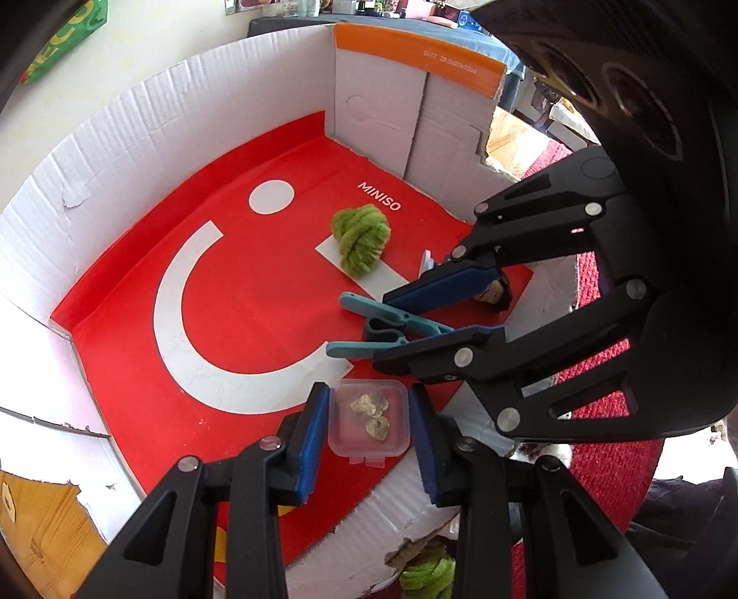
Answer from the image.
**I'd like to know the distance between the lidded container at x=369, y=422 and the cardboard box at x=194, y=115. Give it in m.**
About 0.193 m.

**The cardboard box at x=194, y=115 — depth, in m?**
The cardboard box at x=194, y=115 sits about 0.111 m away.

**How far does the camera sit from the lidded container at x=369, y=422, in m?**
Around 0.110 m.

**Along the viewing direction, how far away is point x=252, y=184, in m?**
0.174 m, roughly.

